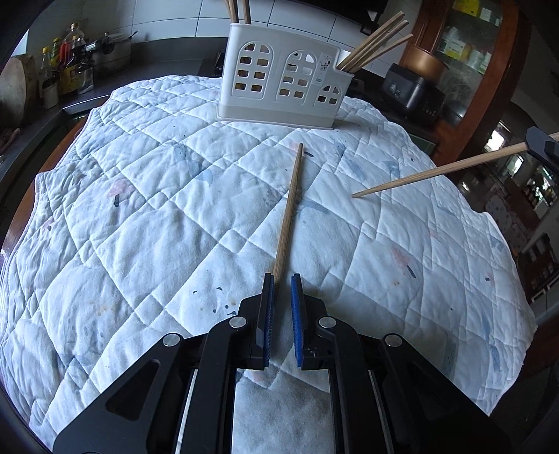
Seen from the camera, the spot at pixel x=108, y=146 lies at a depth of 18.8 cm.
The camera depth at the spot at pixel x=350, y=263 is 16.3 cm.
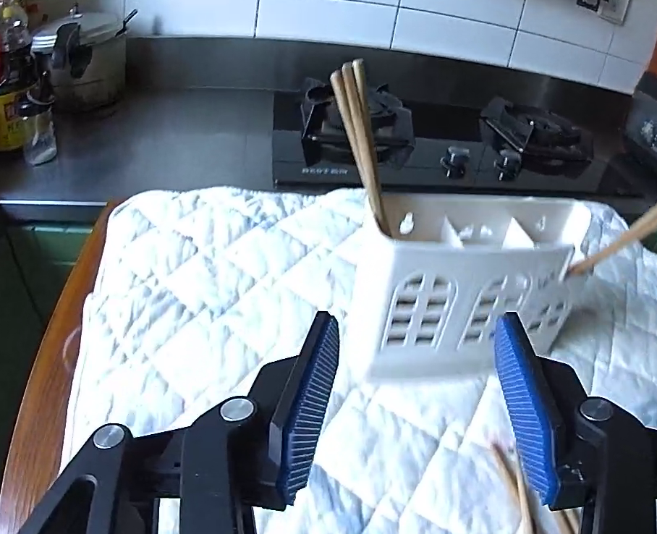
Seen from the camera, the spot at pixel x=246, y=90 lies at a depth of 94.6 cm.
The camera depth at the spot at pixel x=316, y=11 is 89.1 cm.
